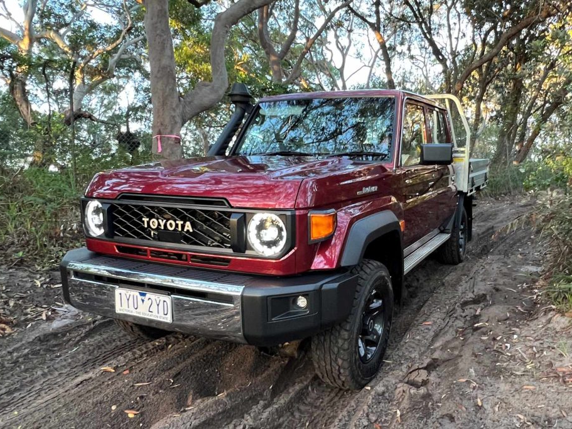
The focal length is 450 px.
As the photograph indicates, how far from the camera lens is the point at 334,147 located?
333cm

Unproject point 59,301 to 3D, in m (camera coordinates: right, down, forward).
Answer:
(-1.97, 0.75, 3.82)

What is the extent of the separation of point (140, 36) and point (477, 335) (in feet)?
60.6

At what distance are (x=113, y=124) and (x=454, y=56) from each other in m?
13.0

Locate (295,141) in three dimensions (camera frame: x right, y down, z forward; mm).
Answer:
(73, -573, 3478)

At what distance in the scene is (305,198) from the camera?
7.21 feet

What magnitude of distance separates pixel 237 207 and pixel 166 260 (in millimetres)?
553

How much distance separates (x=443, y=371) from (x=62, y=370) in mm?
2464

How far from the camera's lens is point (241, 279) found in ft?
7.29

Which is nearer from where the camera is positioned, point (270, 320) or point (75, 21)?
point (270, 320)

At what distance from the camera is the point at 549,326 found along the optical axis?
3.19 meters

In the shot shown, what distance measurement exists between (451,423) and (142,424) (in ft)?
5.35

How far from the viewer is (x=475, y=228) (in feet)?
25.4

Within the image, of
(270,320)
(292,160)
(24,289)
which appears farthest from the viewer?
(24,289)

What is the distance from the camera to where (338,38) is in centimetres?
2248

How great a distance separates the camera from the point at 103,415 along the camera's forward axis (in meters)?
2.43

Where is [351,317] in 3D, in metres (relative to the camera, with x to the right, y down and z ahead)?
(0.36, 0.56, 2.45)

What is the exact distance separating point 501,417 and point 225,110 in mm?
11342

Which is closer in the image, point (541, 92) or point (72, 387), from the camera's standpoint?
point (72, 387)

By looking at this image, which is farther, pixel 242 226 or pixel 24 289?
pixel 24 289

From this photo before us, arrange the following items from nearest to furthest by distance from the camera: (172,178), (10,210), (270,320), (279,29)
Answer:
(270,320) → (172,178) → (10,210) → (279,29)

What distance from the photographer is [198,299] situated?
2.17 metres

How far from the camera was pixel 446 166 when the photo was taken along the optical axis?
4611 mm
